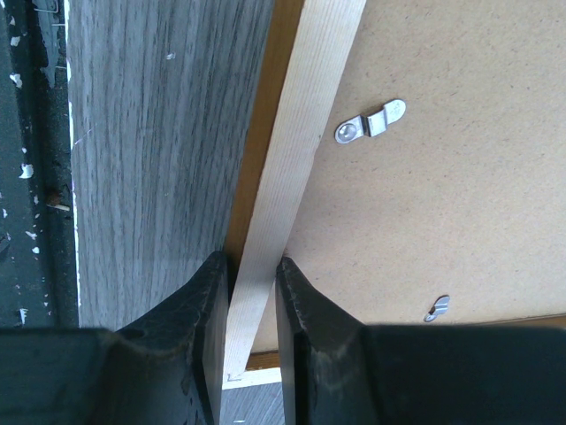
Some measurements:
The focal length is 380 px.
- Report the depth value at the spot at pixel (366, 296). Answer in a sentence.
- Relative to the camera, the spot at pixel (366, 296) sits at a depth of 18.6 cm.
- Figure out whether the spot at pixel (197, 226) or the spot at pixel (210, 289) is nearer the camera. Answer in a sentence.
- In this photo, of the spot at pixel (210, 289) and the spot at pixel (197, 226), the one closer to the camera is the spot at pixel (210, 289).
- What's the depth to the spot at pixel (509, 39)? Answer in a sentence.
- The spot at pixel (509, 39) is at a depth of 11.7 cm.
